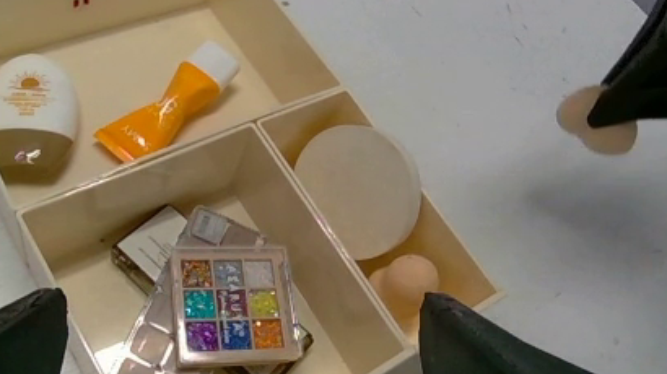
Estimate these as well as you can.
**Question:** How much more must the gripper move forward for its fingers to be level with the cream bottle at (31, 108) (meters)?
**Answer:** Roughly 0.238 meters.

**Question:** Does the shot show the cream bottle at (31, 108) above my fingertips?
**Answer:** Yes.

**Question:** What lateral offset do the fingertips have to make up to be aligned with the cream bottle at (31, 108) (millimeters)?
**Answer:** Left 145 millimeters.

